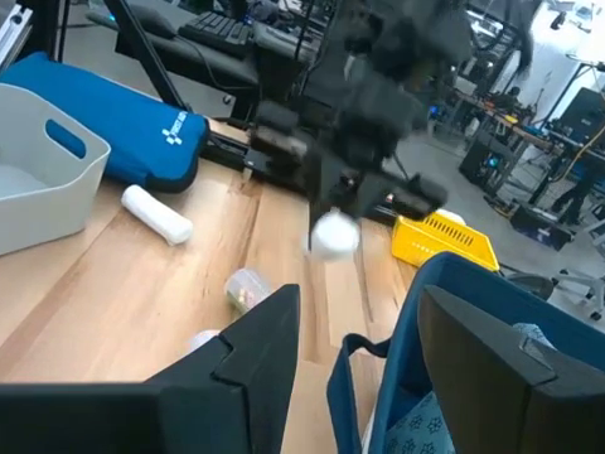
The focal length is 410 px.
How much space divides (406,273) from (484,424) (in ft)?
1.616

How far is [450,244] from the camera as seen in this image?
2.036 feet

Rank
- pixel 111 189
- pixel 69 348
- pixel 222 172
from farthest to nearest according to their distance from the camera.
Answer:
pixel 222 172, pixel 111 189, pixel 69 348

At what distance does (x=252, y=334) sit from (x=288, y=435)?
0.249m

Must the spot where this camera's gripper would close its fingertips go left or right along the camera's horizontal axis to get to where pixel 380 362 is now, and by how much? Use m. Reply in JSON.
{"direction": "right", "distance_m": 0.057}

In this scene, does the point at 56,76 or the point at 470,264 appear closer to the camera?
the point at 470,264

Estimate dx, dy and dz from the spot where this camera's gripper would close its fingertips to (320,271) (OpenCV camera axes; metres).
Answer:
(0.004, 0.033, 0.368)

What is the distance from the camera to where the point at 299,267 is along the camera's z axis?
467 millimetres

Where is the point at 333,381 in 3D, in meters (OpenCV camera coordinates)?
(0.018, 0.090, 0.236)

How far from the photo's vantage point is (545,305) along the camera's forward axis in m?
0.310

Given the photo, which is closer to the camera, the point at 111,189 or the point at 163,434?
the point at 163,434

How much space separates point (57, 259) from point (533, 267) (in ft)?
11.759

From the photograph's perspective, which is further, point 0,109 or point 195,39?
point 195,39

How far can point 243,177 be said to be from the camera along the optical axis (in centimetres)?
60.1

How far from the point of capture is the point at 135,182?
444 mm

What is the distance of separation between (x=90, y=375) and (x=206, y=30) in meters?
0.901

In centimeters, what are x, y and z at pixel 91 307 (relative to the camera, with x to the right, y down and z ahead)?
(-15.9, 6.1, 31.8)

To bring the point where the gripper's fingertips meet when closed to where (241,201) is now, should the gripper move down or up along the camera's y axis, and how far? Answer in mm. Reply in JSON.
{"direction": "up", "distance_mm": 53}

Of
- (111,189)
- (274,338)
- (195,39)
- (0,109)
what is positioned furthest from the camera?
(195,39)

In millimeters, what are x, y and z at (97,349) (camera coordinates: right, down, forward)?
(-141, 85, 289)

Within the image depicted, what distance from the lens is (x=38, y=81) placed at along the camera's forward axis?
18.09 inches

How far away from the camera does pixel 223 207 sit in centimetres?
51.2

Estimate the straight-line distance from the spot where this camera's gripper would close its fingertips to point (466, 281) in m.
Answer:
0.242

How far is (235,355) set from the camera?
0.067 metres

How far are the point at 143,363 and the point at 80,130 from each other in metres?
0.221

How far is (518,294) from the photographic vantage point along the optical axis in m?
0.313

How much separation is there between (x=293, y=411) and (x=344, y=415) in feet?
0.334
